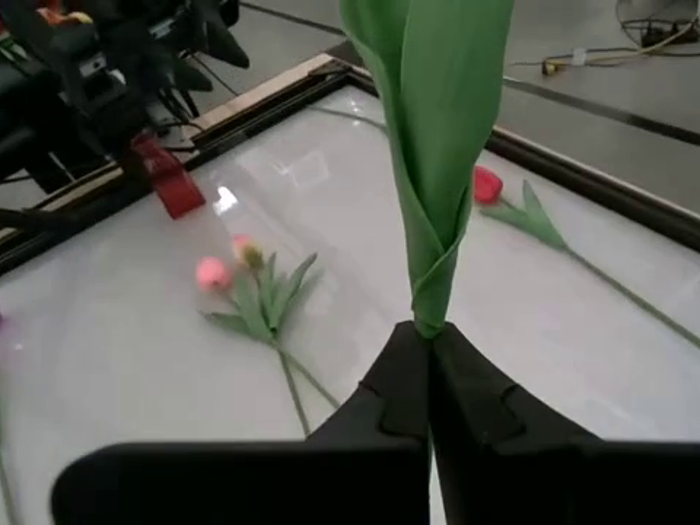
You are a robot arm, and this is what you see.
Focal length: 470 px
closest between point <126, 134> and point <659, 245> ... Point <659, 245>
point <537, 228>/point <231, 158> closer to camera ... Point <537, 228>
point <356, 206> depth ... 0.591 meters
point <614, 385> ↔ point <659, 245> distance ... 0.163 meters
